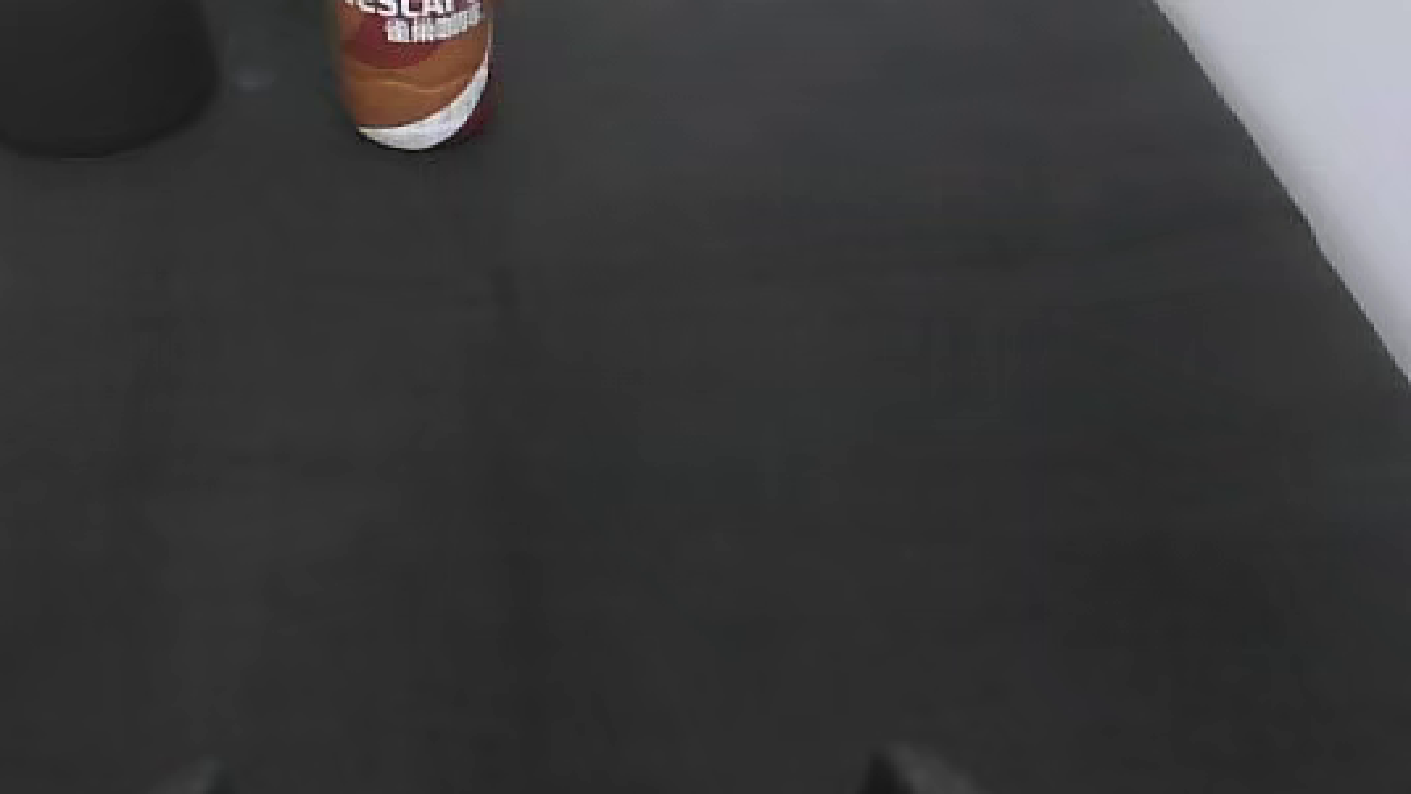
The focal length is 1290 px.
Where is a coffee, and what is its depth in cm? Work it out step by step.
Pixel: (415, 67)
Edges: (341, 75), (489, 75)
Apparent span = 489 - 341 = 148 px
Real span: about 4.0 cm
Depth = focal length * real span / apparent span = 1290 * 4.0 / 148 = 34.9 cm
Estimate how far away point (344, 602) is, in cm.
28.0
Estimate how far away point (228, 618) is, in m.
0.28
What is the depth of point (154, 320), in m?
0.33
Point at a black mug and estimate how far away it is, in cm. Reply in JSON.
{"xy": [80, 67], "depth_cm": 34.4}
